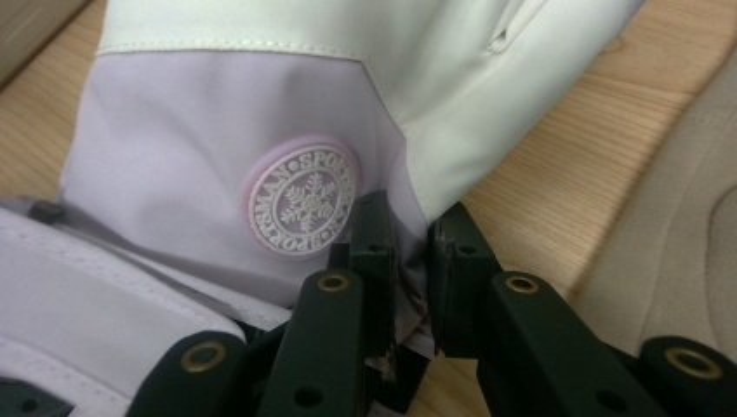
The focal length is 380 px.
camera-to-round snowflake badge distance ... 8 cm.
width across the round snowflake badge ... 2 cm.
